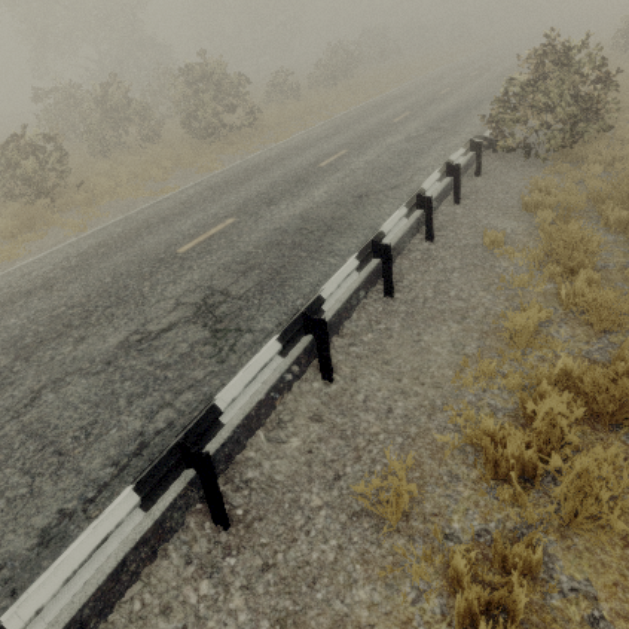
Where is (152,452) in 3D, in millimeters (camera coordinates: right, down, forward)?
(-1622, 1348, 4804)

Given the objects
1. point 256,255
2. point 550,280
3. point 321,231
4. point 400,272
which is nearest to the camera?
point 550,280

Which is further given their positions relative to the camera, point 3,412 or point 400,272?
point 400,272

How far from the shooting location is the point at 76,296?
778cm

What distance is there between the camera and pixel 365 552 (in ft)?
13.1

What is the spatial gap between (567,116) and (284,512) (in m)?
10.6

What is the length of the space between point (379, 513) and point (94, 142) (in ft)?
65.8

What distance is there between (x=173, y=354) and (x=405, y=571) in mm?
3636

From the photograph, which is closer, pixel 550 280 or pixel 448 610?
pixel 448 610

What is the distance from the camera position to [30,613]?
296cm

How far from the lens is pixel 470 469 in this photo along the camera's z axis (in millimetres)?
4552

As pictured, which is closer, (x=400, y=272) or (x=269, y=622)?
(x=269, y=622)

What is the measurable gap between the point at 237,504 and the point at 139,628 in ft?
3.71

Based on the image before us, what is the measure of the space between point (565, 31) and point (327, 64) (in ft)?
91.6

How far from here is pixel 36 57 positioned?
31.3 m

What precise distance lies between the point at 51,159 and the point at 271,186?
736 cm

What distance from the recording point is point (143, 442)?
4.92 meters

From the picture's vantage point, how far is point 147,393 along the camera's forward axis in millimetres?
5528

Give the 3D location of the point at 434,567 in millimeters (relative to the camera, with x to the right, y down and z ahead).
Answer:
(871, 1839, 3862)

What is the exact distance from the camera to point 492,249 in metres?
8.14

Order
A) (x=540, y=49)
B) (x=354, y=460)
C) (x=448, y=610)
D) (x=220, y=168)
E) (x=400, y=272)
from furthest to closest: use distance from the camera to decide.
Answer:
(x=220, y=168)
(x=540, y=49)
(x=400, y=272)
(x=354, y=460)
(x=448, y=610)

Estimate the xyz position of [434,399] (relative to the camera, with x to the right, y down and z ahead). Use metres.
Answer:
(1.26, 0.86, 5.32)

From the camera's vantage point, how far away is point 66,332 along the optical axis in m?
6.80
